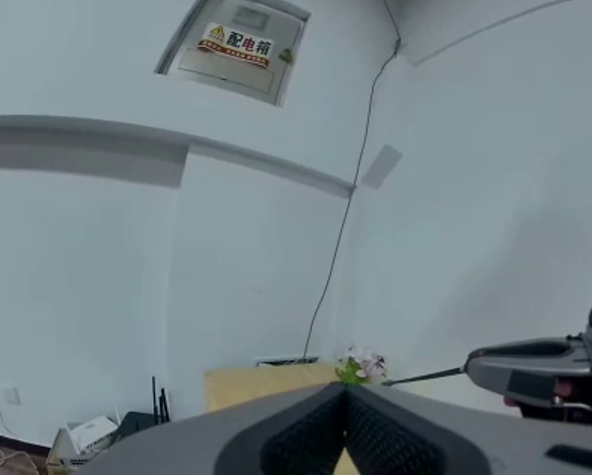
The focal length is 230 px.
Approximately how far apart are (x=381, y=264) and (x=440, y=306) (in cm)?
31.0

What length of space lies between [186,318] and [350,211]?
782 mm

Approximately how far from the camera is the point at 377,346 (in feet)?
2.648

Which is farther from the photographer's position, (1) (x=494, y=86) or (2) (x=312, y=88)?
(2) (x=312, y=88)

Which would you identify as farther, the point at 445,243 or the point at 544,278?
the point at 445,243

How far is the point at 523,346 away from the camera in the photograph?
125 mm

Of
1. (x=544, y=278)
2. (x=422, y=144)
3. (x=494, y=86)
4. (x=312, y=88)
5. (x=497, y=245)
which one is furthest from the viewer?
(x=312, y=88)

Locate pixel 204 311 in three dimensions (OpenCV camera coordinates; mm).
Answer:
(-342, 260, 798)

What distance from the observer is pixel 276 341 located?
89.5 centimetres

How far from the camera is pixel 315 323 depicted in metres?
0.961

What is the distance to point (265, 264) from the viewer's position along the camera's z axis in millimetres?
878

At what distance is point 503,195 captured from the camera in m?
0.482

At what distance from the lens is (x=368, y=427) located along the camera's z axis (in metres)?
0.071

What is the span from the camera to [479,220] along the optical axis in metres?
0.541

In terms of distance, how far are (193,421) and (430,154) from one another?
952 mm

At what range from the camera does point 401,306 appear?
74.4cm

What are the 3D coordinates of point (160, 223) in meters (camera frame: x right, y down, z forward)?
(-0.513, -0.060, 0.835)

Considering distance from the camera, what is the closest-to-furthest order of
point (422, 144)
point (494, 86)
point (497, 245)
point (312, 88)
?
point (497, 245) → point (494, 86) → point (422, 144) → point (312, 88)

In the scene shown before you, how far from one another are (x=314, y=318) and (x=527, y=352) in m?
0.888

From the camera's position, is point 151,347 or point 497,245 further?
point 151,347

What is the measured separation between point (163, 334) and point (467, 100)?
140.7 cm

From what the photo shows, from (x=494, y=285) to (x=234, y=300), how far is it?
0.865 meters

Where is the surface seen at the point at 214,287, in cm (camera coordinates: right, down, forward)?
(-29.9, 17.4, 81.2)
